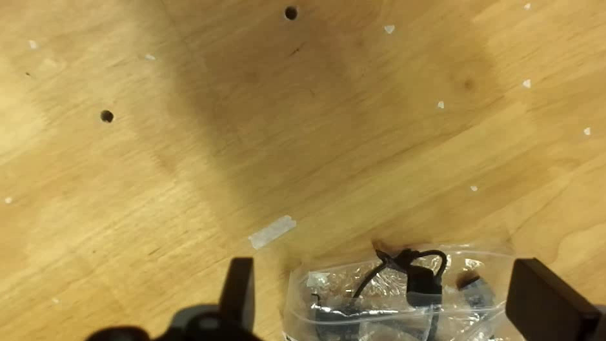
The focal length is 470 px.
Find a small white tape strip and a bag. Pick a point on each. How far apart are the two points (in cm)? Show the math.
Small white tape strip: pixel (272, 231), depth ≈ 38.8 cm
Bag: pixel (331, 271), depth ≈ 39.9 cm
Offset across the image ≈ 5.9 cm
Depth offset = 39.9 - 38.8 = 1.1 cm
Distance = √(offset across the image² + depth offset²) = √(5.9² + 1.1²) = 6.0 cm
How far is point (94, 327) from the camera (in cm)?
39.6
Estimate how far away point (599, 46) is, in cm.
36.9
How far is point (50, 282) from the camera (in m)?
0.383
